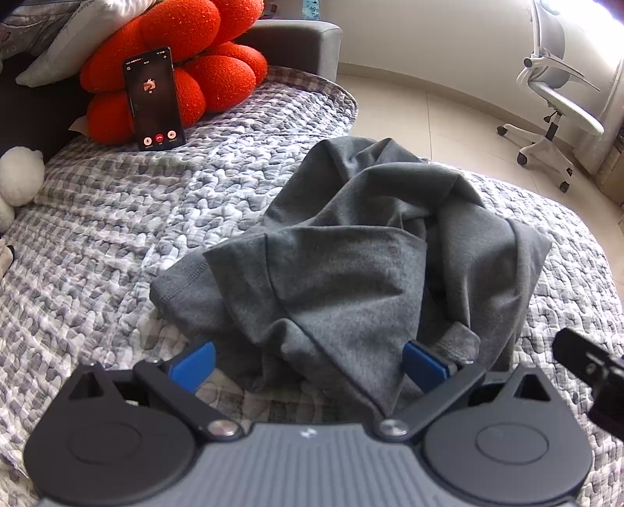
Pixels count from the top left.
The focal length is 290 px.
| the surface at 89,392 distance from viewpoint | 7.2 cm. |
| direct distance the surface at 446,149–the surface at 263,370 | 136.5 cm. |
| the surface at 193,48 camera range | 32.5 cm. |
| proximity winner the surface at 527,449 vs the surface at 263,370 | The surface at 527,449. |
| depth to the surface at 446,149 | 116.4 cm. |
